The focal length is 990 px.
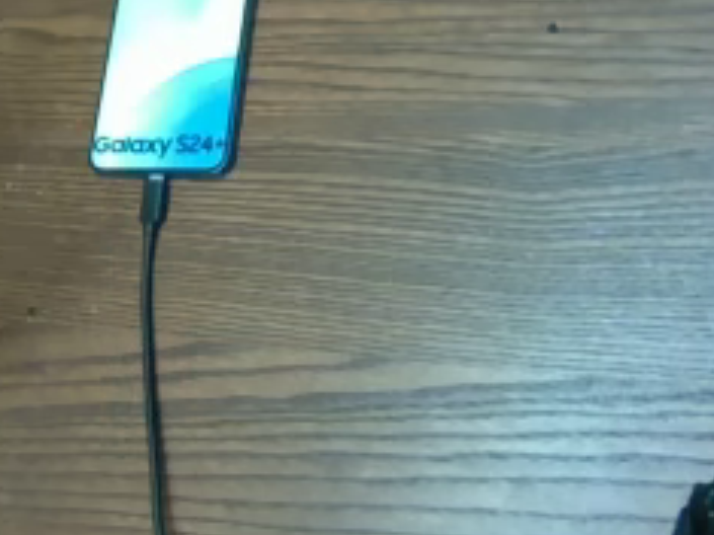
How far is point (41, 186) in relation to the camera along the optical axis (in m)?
0.48

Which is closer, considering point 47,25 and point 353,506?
point 353,506

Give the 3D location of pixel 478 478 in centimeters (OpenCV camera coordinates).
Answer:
(4.4, 7.9, 39.4)

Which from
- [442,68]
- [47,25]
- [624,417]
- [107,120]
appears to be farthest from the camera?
[47,25]

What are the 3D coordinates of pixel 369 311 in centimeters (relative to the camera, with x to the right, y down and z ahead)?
(0.3, 1.8, 41.9)

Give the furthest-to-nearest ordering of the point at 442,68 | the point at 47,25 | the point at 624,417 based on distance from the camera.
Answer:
the point at 47,25 → the point at 442,68 → the point at 624,417

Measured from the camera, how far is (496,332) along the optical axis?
403 mm

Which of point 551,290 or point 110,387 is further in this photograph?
point 110,387

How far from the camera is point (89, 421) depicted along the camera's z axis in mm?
445

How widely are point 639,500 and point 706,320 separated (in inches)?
2.70

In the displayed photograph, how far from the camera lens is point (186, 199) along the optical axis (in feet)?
1.49

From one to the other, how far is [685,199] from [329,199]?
0.14 meters

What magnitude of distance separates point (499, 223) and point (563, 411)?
0.252 ft

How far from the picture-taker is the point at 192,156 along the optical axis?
44.9cm

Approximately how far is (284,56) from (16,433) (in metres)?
0.22

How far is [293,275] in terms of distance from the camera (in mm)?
432

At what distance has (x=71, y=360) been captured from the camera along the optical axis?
0.45 m

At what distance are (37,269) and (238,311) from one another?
4.37 inches

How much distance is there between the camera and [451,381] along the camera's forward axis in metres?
0.40

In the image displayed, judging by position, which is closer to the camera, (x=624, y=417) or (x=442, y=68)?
(x=624, y=417)

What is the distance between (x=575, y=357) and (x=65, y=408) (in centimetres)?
22.5

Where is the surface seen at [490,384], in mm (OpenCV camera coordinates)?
(49, 44, 400)

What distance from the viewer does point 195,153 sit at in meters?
0.45
